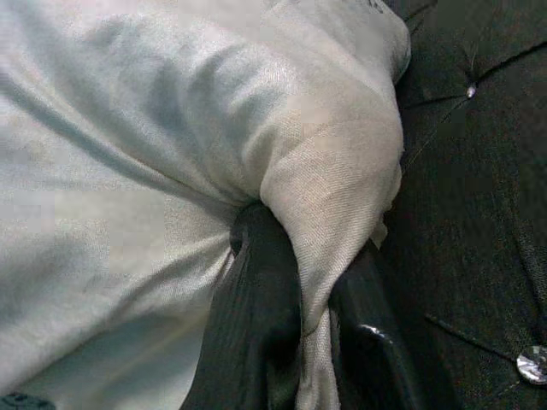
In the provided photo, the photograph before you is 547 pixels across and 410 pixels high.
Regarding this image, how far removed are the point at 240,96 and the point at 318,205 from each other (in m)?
0.04

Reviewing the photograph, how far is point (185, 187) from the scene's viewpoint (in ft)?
0.32

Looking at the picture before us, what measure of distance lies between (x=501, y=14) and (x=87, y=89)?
1.295 feet

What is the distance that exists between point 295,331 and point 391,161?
40 mm

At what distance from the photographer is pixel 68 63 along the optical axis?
9.2 centimetres

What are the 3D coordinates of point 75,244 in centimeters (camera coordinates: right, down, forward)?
(-4.7, 1.0, 8.3)

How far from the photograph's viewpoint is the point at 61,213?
88 mm

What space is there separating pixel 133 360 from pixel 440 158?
0.30 metres

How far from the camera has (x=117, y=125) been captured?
9.3 cm

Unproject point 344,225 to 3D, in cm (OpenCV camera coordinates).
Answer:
(1.3, 0.4, 6.5)

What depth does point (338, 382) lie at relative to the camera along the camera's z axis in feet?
0.20

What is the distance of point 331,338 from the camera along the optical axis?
0.212 ft

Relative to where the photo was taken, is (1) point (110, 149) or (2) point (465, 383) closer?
(1) point (110, 149)

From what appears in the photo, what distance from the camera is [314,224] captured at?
65 millimetres

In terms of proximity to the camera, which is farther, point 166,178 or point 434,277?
point 434,277

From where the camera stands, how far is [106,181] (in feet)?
0.31

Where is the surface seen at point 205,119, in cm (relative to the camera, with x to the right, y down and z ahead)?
(-1.7, -2.1, 8.8)

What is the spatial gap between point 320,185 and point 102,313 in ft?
0.19

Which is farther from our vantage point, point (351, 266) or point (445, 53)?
point (445, 53)

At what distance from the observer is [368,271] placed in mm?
62

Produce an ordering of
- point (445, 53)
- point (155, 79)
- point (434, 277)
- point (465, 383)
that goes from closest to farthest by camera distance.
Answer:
point (155, 79), point (465, 383), point (434, 277), point (445, 53)

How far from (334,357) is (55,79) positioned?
3.81 inches

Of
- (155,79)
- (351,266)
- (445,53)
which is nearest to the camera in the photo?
(351,266)
